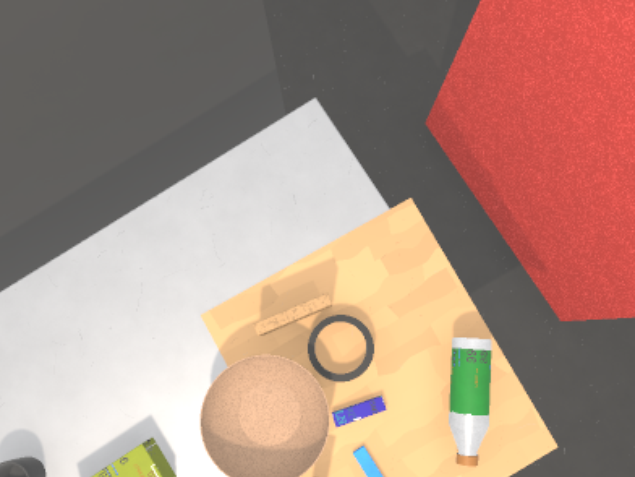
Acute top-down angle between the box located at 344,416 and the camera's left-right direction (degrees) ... 19 degrees
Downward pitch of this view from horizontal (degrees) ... 81 degrees
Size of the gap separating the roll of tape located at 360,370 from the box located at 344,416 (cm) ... 3.6 cm
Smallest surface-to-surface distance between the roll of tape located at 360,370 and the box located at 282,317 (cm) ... 1.3 cm
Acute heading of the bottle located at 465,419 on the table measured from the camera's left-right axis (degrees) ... 86 degrees
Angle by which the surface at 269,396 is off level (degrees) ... 0 degrees
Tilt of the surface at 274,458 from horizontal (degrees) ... 42 degrees
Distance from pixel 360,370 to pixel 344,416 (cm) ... 6.9 cm
